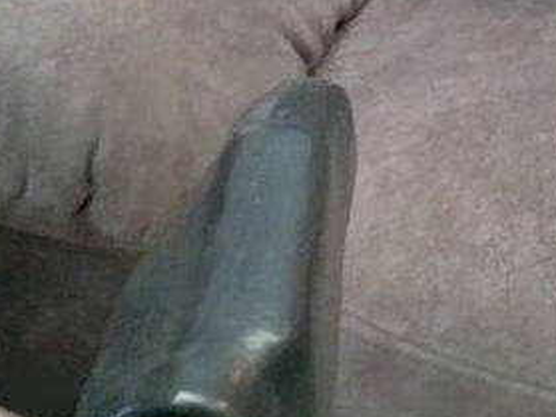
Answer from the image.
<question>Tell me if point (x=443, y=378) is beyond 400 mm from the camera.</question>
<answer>no</answer>
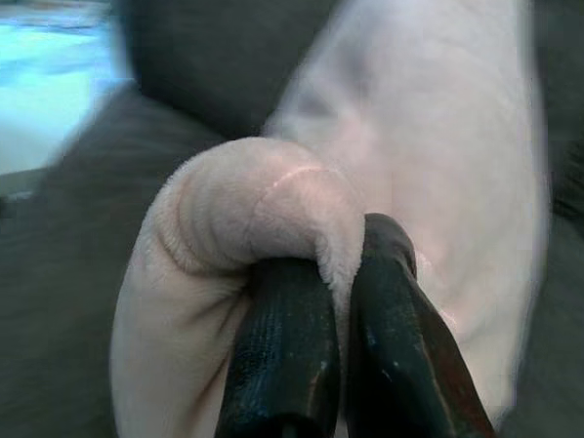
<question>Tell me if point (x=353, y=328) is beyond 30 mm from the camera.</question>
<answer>yes</answer>
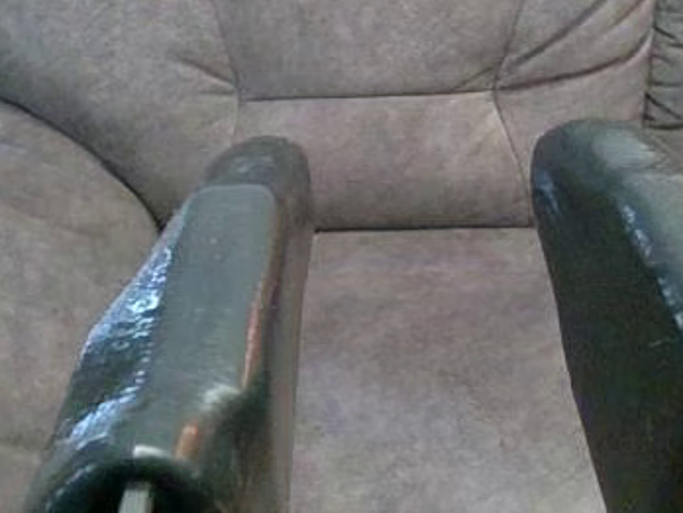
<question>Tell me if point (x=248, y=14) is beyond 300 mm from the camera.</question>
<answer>yes</answer>
